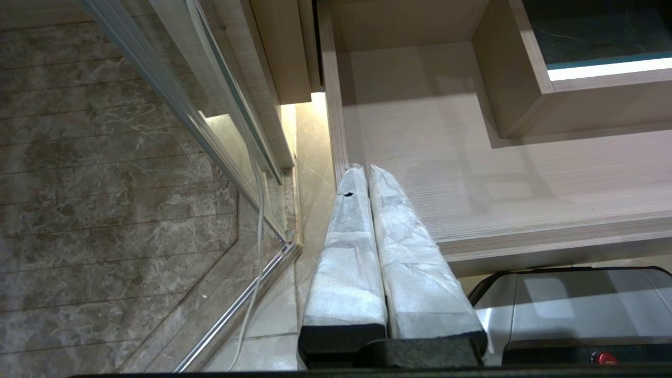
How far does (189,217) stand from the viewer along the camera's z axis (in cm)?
73.3

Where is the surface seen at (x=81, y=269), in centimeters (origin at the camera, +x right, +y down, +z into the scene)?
(-52.1, 15.5, 69.0)

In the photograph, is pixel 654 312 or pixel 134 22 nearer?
pixel 134 22

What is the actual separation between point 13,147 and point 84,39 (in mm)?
337

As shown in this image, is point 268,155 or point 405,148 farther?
point 268,155

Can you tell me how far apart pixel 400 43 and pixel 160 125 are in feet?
1.941

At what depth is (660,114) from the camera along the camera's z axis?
0.506 meters

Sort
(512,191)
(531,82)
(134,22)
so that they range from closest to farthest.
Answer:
(134,22) → (531,82) → (512,191)

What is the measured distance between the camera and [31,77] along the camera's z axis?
87.0 centimetres

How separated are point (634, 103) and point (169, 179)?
0.856 m

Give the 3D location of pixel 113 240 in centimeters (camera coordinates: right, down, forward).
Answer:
(-46.8, 9.8, 71.1)

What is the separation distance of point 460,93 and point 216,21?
0.384m

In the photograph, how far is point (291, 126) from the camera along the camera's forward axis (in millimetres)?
773

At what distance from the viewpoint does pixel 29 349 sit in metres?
0.646

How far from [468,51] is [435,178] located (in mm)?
243

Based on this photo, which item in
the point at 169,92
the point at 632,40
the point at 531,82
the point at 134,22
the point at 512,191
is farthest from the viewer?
the point at 632,40

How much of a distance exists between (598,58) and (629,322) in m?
0.443

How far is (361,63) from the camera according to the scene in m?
0.576

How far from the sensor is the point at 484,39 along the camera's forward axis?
532mm

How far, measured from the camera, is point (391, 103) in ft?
1.808

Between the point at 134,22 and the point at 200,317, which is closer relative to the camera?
the point at 134,22

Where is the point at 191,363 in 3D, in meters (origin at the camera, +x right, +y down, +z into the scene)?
(-0.264, 0.312, 0.618)

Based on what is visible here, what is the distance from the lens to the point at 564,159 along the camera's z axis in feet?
1.688
